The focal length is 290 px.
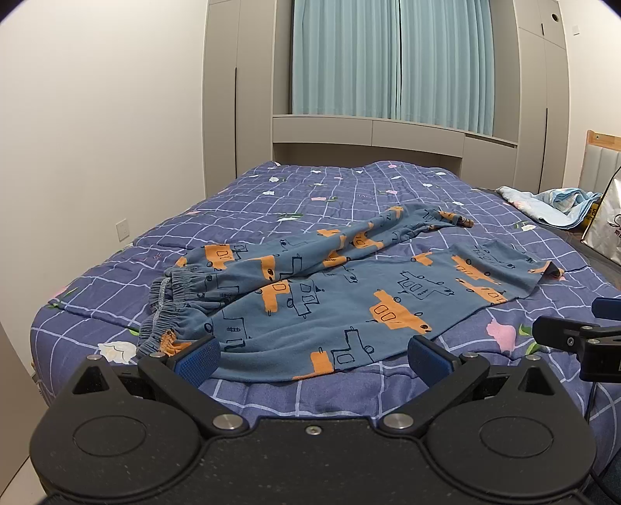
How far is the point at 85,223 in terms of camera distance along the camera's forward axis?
0.976 meters

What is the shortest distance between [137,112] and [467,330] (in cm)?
166.9

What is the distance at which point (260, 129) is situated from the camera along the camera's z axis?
1834 mm

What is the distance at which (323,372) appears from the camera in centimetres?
22.7

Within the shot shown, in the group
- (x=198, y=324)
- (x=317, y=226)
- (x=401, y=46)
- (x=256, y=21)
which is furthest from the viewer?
(x=401, y=46)

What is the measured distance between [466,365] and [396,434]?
0.041 meters

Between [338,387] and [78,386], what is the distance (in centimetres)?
18.7

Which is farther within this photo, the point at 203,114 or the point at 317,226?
the point at 203,114

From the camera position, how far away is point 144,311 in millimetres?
289

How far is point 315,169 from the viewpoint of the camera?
131.8cm

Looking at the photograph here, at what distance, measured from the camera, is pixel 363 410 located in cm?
19.6

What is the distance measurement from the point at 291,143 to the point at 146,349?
206.5 centimetres

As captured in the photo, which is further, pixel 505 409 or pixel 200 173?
pixel 200 173

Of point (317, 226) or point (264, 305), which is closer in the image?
point (264, 305)

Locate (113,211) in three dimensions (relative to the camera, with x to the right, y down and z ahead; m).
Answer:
(-0.976, -0.274, 1.147)

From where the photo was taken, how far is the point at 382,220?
0.531 m

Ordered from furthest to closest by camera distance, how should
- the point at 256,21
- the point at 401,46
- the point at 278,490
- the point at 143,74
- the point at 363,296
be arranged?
the point at 401,46 > the point at 256,21 > the point at 143,74 > the point at 363,296 > the point at 278,490

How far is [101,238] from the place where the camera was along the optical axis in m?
1.083

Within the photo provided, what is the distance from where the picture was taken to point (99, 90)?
0.857 meters

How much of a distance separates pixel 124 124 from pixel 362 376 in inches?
60.74

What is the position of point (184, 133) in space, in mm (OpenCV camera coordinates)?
(-863, -897, 1642)

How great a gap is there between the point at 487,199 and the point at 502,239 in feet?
1.173

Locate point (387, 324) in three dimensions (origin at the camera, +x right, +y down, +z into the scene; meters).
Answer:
(0.075, 0.058, 0.290)
